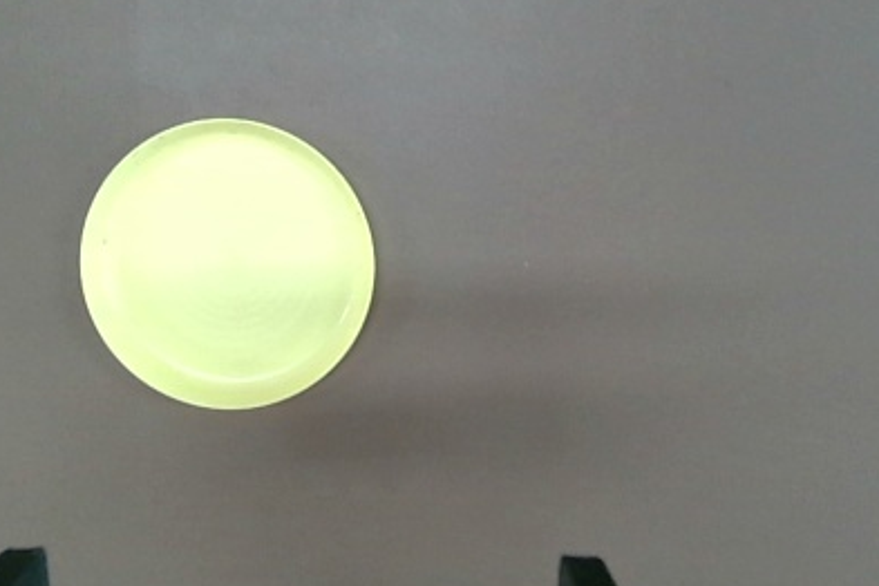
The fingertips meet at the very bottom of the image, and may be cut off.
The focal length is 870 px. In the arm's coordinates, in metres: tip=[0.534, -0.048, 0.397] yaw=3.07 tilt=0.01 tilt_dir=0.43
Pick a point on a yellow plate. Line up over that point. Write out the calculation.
Yellow plate: at (224, 249)
Where the gripper would land: (352, 276)
Error right in the picture ≈ -0.083 m
Error up in the picture ≈ 0.018 m
Picture right, in the arm's axes = (cos(yaw), sin(yaw)) = (cos(3.07), sin(3.07)) = (-0.997, 0.072)
Picture up, in the arm's axes = (-sin(yaw), cos(yaw)) = (-0.072, -0.997)
Move = error right × picture right + error up × picture up = -0.083 × (-0.997, 0.072) + 0.018 × (-0.072, -0.997) = (0.081, -0.024) m
New position = tip + move = (0.534, -0.048) + (0.081, -0.024) = (0.615, -0.072) m
Length of the move = √(0.081² + (-0.024)²) = 0.084 m
Lined up before moving (within 0.02 m)? 0.084 ≥ 0.02, so no
